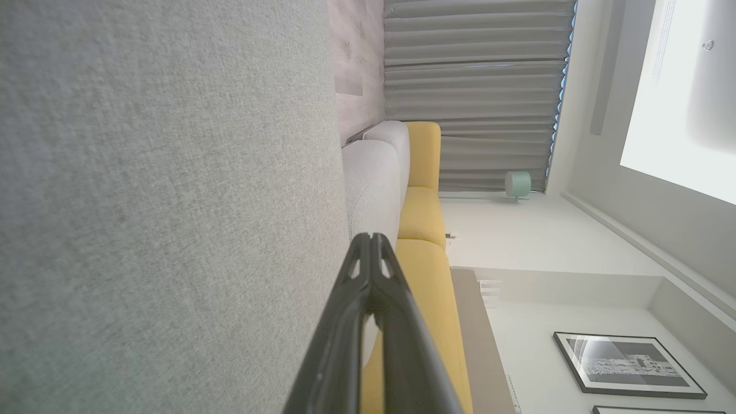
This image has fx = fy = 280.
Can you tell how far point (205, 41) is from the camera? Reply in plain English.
Point (205, 41) is at a depth of 14.4 cm.
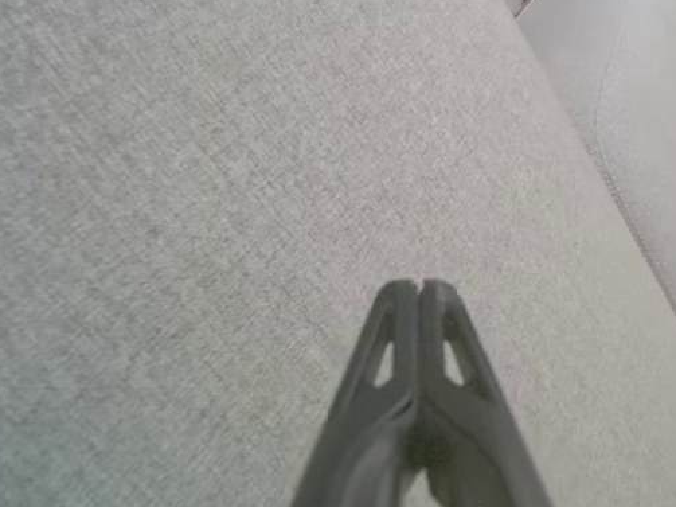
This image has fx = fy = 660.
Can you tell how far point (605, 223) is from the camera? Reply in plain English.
Point (605, 223) is at a depth of 36.6 cm.
